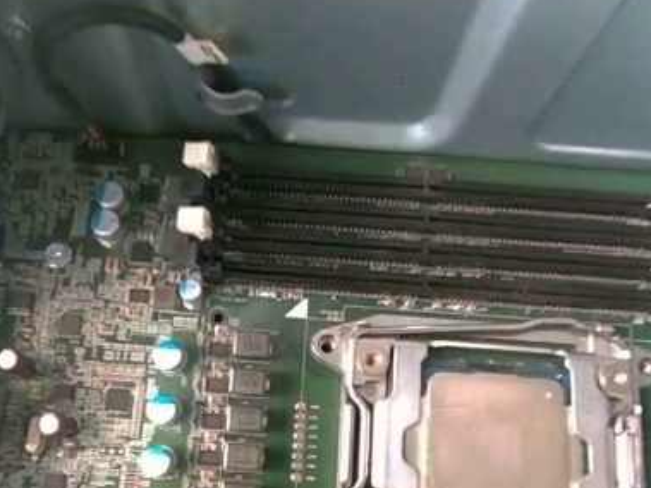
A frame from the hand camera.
The depth at the surface at (327, 232) is 0.208 metres.
The range from the camera to the cpu cover located at (615, 461) is 0.187 metres.
From the lens, the surface at (401, 344) is about 0.193 metres away.
Of the surface at (109, 351) and the surface at (182, 11), the one nearer the lens is the surface at (182, 11).
From where the picture was taken, the surface at (198, 375) is about 0.192 metres away.
